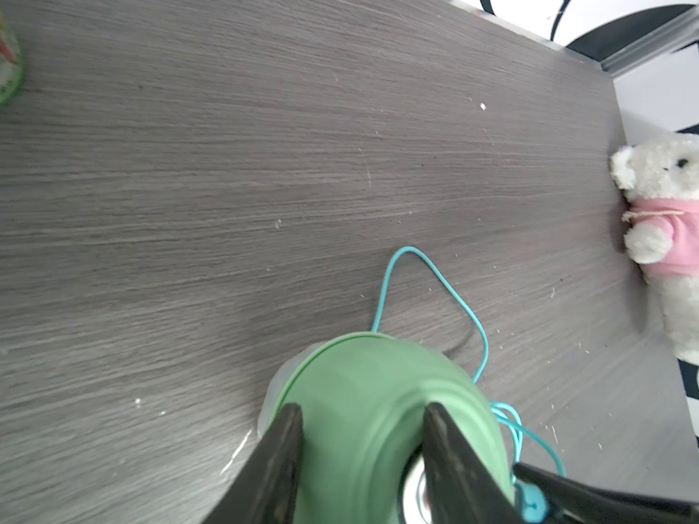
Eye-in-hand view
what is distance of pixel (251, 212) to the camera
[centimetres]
18.9
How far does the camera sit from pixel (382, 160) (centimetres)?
24.4
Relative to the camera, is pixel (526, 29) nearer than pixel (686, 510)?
No
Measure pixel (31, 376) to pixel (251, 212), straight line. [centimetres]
11.9
